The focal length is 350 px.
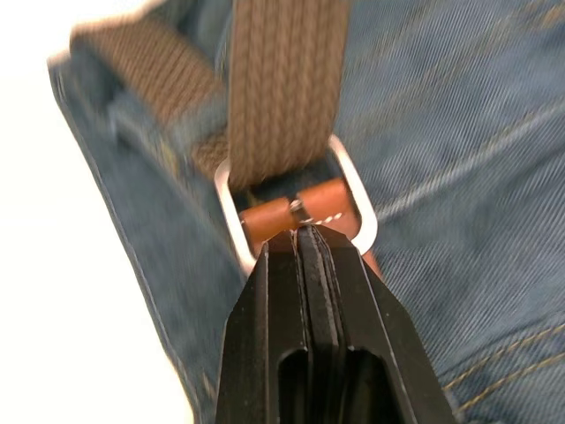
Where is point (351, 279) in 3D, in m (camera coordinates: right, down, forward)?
(0.013, 0.014, 0.067)

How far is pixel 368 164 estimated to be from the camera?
0.121 metres

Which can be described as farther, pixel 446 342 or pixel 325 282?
pixel 446 342

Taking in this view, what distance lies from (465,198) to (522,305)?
34mm

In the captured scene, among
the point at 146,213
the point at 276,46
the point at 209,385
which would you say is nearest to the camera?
the point at 276,46

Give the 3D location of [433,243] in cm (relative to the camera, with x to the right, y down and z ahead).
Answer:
(4.7, 1.1, 10.6)

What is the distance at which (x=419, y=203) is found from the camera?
0.360 feet

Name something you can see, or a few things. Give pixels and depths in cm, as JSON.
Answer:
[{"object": "buckle", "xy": [296, 200], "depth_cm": 10.0}]

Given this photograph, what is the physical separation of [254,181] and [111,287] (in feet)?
0.271

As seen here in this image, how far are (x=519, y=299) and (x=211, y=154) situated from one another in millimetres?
101

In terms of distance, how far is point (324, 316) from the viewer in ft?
0.197

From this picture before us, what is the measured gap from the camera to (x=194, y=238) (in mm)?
129

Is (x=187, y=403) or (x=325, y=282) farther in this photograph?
(x=187, y=403)

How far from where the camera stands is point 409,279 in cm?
10.4

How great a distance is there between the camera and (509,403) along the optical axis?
0.083m

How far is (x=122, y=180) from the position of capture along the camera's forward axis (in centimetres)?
15.4

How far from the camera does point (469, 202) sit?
4.24 inches
